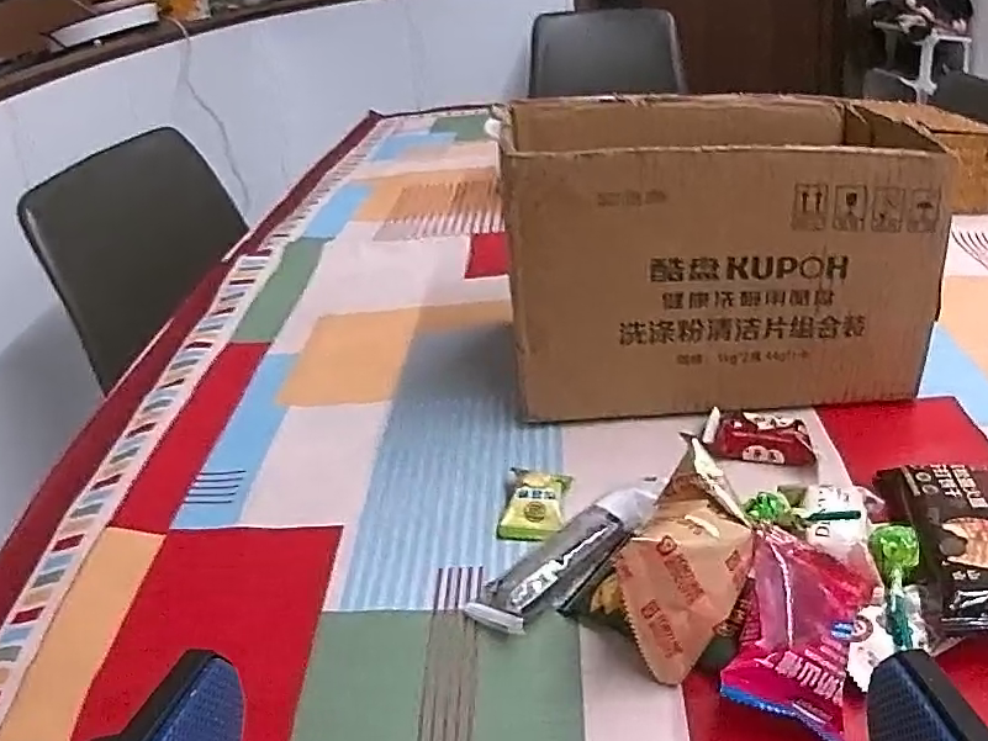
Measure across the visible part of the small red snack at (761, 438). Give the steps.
True span: about 5.5 cm
Edges: (703, 431), (813, 445)
Span in the image = sqrt((813 - 703)^2 + (445 - 431)^2) = 111 px
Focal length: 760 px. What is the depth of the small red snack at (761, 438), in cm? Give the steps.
Depth = focal length * true span / span in the image = 760 * 5.5 / 111 = 37.7 cm
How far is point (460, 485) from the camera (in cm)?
37.1
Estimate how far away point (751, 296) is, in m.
0.361
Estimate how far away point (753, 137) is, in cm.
44.5
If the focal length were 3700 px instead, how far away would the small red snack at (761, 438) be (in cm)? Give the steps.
Depth = focal length * true span / span in the image = 3700 * 5.5 / 111 = 183.3 cm
